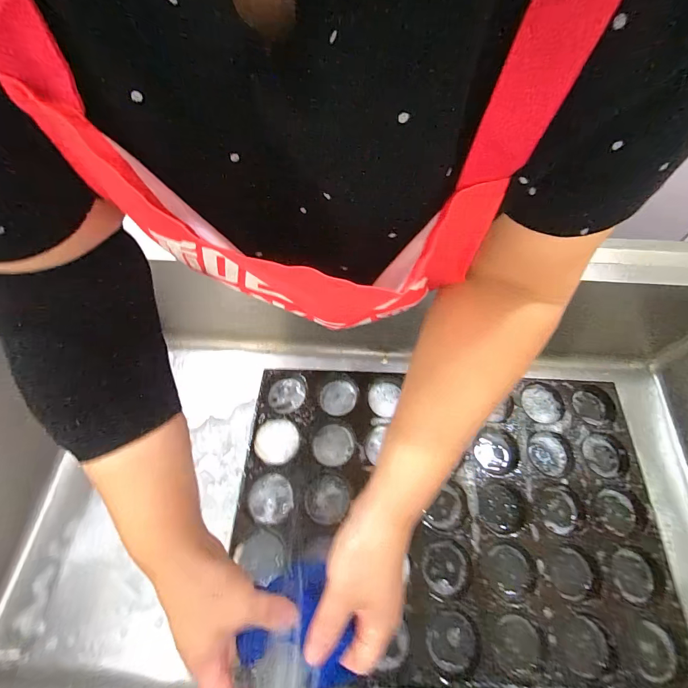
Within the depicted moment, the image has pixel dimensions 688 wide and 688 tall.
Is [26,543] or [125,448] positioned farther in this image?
[26,543]

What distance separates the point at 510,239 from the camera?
0.730 feet

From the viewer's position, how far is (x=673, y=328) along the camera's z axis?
61.4 cm

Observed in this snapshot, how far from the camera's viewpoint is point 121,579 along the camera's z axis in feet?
1.852

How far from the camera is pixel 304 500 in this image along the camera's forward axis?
21.62 inches

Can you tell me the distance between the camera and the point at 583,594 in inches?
19.06

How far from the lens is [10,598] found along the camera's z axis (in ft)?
1.841

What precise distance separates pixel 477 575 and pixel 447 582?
0.143 feet

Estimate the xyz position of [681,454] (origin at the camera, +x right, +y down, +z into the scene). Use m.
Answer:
(0.563, 0.182, 0.580)

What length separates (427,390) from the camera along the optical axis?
0.288 metres

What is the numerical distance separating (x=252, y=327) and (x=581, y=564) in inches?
25.13

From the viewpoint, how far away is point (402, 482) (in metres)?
0.283

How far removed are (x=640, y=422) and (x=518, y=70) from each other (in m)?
0.740

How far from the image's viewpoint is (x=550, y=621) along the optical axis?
46.6 centimetres

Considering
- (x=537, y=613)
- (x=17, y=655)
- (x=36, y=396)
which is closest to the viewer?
(x=36, y=396)

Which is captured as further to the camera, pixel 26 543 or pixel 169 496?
pixel 26 543

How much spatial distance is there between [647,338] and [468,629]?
59.1cm

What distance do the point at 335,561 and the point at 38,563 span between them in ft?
1.770

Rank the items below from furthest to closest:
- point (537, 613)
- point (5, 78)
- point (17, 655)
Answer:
point (17, 655) > point (537, 613) > point (5, 78)

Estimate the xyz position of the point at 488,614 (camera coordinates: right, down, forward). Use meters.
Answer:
(0.192, 0.352, 0.488)

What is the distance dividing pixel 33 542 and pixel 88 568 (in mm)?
90

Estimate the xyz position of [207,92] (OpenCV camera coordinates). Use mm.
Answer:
(-61, -114, 165)

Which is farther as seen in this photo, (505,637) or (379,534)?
(505,637)
